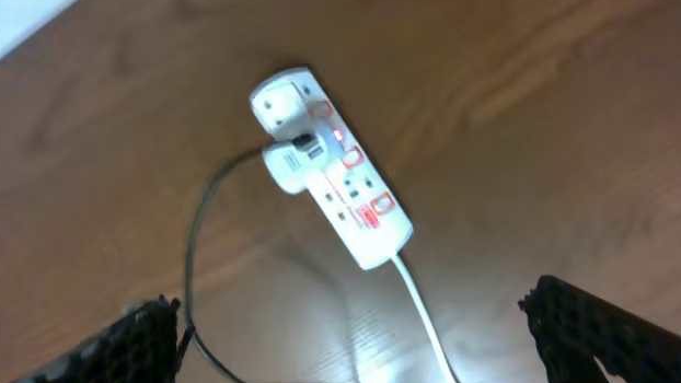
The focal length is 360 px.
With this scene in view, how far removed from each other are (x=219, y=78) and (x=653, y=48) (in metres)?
0.431

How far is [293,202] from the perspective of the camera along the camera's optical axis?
1.241ft

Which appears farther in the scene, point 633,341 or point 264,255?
point 264,255

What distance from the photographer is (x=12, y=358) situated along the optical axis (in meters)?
0.421

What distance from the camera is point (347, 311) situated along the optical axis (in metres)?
0.379

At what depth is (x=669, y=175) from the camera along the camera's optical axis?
0.342 metres

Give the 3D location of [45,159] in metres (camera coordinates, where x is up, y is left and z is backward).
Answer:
(0.037, 0.338, -0.402)

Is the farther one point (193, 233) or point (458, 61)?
point (193, 233)

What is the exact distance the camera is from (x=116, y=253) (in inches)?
15.78

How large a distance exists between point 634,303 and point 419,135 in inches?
10.70

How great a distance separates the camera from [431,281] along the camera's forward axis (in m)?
0.369

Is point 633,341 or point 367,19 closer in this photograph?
point 633,341

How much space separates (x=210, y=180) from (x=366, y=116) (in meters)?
0.181

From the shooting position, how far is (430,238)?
367mm

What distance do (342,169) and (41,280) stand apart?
1.248 ft

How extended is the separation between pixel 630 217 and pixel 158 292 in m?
0.502

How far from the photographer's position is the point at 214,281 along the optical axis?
1.286 feet

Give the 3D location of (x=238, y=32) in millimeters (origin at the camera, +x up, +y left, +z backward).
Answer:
(169, 108, -373)

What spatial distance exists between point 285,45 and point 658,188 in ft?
1.307

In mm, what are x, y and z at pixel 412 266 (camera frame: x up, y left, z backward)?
(-78, -75, -370)

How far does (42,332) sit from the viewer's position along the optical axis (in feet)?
1.364
